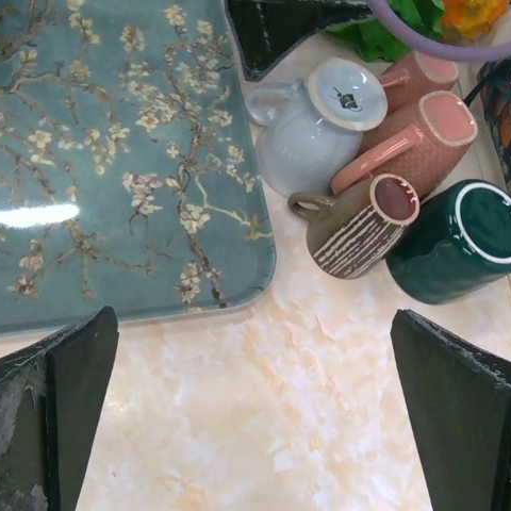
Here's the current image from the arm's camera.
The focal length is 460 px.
How much more forward travel do the fingers need to be level with the pink mugs located at (412, 138), in cm? No need to be exact. Number only.
Answer:
22
Say whether the arm needs to shift left or right to align with the pink mugs located at (412, 138).
Answer:
right
